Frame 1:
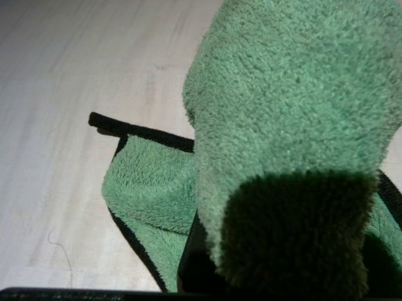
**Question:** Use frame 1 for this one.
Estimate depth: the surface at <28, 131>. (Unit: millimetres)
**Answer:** 186 millimeters

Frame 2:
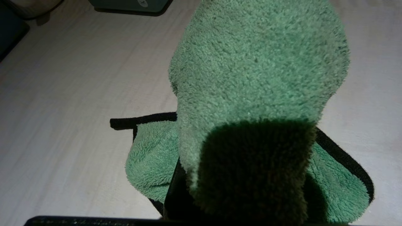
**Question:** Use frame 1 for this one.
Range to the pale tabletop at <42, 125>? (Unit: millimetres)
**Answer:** 186 millimeters

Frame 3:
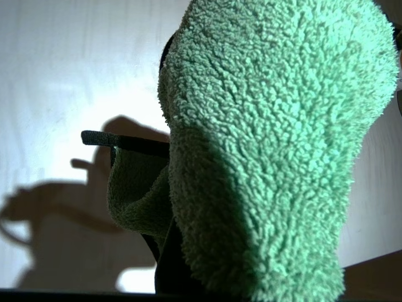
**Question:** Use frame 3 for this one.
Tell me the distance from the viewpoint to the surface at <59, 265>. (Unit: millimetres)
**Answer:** 297 millimeters

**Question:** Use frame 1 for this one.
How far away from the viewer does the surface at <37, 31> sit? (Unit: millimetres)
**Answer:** 239 millimeters

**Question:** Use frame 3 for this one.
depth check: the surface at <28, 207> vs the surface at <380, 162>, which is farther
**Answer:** the surface at <380, 162>

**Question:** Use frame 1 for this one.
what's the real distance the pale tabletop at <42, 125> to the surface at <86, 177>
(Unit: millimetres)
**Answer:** 57 millimeters

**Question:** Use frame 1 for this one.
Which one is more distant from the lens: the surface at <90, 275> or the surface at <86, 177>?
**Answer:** the surface at <86, 177>

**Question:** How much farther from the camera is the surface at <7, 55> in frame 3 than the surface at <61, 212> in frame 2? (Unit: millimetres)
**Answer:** 147 millimeters

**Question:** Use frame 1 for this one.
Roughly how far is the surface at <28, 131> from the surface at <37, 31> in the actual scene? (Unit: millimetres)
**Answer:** 104 millimeters

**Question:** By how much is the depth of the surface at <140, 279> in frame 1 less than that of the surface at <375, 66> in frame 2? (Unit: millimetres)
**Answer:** 22 millimeters

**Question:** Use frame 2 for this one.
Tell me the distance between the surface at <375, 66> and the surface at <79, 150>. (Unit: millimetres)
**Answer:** 248 millimeters

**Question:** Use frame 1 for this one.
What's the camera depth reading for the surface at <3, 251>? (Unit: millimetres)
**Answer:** 150 millimeters

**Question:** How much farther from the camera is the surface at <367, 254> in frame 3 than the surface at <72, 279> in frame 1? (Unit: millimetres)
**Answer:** 361 millimeters

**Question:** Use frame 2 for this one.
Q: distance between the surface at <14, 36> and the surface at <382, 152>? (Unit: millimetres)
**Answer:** 442 millimeters

